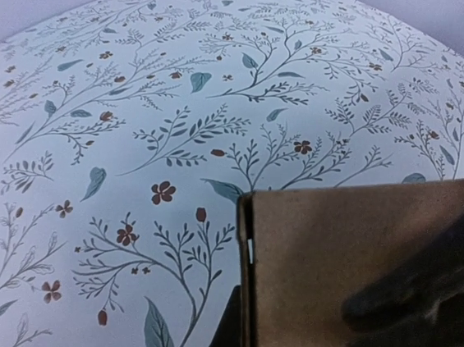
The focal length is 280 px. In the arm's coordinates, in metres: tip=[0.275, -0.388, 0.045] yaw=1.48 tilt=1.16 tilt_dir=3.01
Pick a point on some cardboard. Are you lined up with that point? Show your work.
Cardboard: at (319, 244)
Spot straight below the gripper: (255, 298)
Offset right in the picture ~ 0.010 m
Offset up in the picture ~ 0.002 m
Picture right, in the arm's axes = (cos(yaw), sin(yaw)) = (cos(1.48), sin(1.48)) = (0.091, 0.996)
Picture up, in the arm's axes = (-sin(yaw), cos(yaw)) = (-0.996, 0.091)
Move = offset right * picture right + offset up * picture up = 0.010 * (0.091, 0.996) + 0.002 * (-0.996, 0.091) = (-0.001, 0.010) m
New position = tip + move = (0.275, -0.388) + (-0.001, 0.010) = (0.274, -0.378) m
Distance to move = sqrt((-0.001)**2 + 0.010**2) = 0.010 m
Lined up (within 0.02 m)? 0.010 < 0.02, so yes
